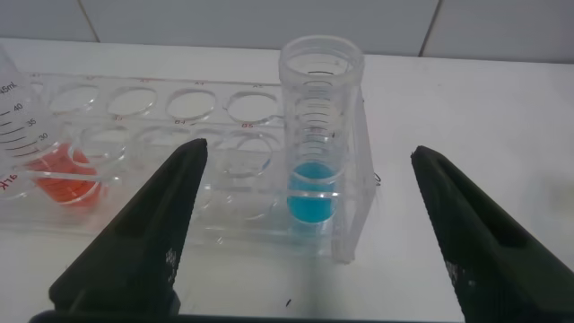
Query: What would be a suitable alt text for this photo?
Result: A gripper's dark fingers reach toward a clear rack holding a plastic tube on a white table.
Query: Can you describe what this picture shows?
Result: Two black gripper fingers are on either side of a clear plastic tube with blue at its bottom, standing in a transparent rack on a white surface, with another clear container and something red at the left.
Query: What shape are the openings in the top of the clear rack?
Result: Round
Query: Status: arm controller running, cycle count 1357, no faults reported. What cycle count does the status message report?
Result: The reported cycle count is 1357.
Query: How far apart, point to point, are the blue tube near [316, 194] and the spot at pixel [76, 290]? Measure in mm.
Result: That's roughly 104 millimetres.
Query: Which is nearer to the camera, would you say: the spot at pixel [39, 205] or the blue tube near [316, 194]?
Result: Going with the blue tube near [316, 194].
